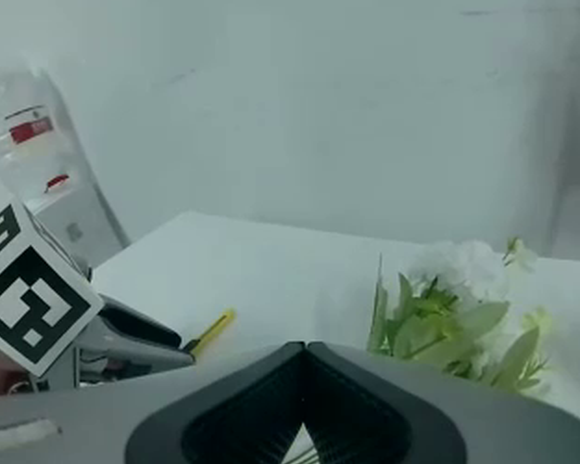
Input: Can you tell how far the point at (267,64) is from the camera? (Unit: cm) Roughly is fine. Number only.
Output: 57
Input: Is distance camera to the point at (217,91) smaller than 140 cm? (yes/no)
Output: yes
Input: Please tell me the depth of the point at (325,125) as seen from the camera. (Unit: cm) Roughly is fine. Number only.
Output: 61
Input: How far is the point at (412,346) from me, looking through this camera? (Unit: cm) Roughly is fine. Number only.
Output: 15
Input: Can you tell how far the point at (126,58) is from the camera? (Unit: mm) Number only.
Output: 656
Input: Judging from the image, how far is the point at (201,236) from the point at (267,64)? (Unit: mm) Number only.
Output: 408
